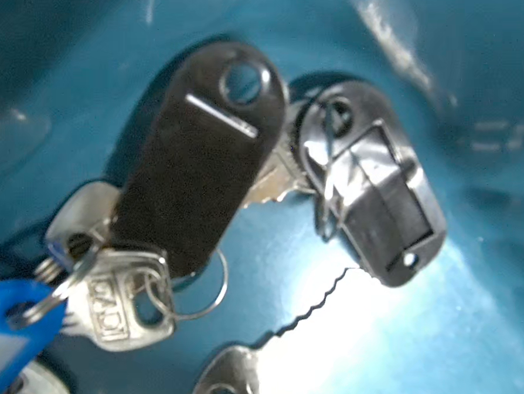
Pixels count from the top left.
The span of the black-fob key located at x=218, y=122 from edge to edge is 0.022 m.
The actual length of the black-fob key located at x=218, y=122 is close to 0.040 m.
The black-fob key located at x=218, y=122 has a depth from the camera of 0.074 m.
